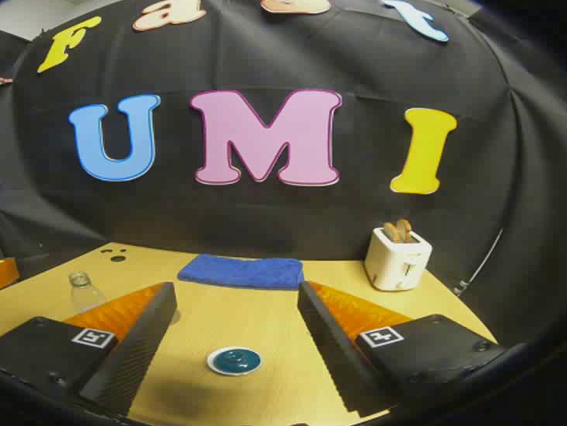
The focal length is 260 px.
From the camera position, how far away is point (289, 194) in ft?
2.187

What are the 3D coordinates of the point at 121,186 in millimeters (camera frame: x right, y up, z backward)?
(-499, 88, -650)

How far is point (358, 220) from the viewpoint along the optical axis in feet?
2.294

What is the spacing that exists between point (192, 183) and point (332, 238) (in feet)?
1.458

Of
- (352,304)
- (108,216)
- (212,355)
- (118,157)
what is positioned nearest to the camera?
(352,304)

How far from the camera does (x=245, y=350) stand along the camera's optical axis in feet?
1.288

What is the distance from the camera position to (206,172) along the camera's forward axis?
0.643 metres

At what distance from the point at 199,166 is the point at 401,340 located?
65.5 cm

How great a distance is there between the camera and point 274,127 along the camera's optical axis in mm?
601

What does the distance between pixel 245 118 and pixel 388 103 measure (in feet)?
1.281

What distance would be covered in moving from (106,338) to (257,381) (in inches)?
14.69

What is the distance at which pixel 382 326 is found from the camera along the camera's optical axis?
96 millimetres

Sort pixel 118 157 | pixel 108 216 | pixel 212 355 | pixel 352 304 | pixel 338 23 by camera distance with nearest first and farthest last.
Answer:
1. pixel 352 304
2. pixel 212 355
3. pixel 338 23
4. pixel 118 157
5. pixel 108 216

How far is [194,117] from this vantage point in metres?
0.587

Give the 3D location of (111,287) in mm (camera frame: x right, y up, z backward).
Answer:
(-455, -247, -533)

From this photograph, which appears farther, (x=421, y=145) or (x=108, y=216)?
(x=108, y=216)

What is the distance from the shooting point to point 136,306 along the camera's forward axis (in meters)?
0.103

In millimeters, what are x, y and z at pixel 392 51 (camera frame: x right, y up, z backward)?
(336, 490, -506)

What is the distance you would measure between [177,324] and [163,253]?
0.411 meters

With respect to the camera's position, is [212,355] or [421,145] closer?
[212,355]

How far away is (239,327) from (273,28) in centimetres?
83.8

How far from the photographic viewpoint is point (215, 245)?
0.739m

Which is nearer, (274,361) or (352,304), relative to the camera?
(352,304)
